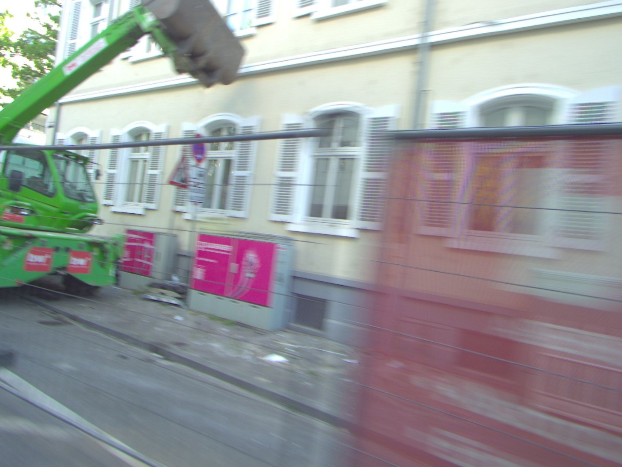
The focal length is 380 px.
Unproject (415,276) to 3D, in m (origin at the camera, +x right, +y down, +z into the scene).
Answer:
(0.41, 0.16, 1.53)

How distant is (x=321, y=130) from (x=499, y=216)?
877mm

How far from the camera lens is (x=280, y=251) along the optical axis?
663cm

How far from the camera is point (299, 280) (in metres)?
6.97

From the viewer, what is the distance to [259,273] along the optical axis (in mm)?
6702

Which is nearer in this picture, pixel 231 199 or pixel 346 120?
pixel 346 120

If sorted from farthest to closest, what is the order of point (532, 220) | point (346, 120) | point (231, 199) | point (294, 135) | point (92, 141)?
1. point (92, 141)
2. point (231, 199)
3. point (294, 135)
4. point (346, 120)
5. point (532, 220)

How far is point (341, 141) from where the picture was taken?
1.67 m

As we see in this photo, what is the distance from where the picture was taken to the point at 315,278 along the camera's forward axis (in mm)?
6771

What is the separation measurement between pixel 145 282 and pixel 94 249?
1.62 metres

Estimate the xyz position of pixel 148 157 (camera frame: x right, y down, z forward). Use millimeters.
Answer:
(-4245, -1912, 9877)

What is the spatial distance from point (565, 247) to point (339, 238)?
18.4 ft

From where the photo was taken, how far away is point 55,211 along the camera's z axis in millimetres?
7435

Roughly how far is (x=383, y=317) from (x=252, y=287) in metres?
2.30

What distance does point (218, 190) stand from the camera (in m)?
8.54

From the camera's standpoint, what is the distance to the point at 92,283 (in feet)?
22.8

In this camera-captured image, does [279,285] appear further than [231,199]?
No

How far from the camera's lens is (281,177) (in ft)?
24.1

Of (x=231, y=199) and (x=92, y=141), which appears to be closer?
(x=231, y=199)

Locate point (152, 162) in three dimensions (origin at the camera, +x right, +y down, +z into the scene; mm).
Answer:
(-3926, -1683, 9390)

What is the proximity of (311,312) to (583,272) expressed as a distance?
235 inches

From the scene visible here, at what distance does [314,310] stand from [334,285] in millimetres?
673

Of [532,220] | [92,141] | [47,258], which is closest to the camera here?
[532,220]
